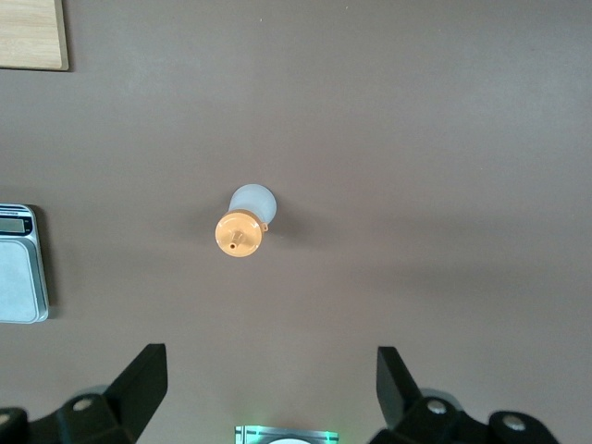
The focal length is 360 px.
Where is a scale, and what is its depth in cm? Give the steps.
Position in the image: (23, 291)
Opposite edges: (24, 205), (24, 323)
Span in the image = 323 − 205 = 118 px
Actual span ≈ 19.7 cm
Distance from the camera = focal length × actual span ÷ span in the image = 360 × 19.7 ÷ 118 = 60.1 cm
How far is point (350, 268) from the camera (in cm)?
58.1
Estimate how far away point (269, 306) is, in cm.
60.3
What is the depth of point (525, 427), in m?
0.092
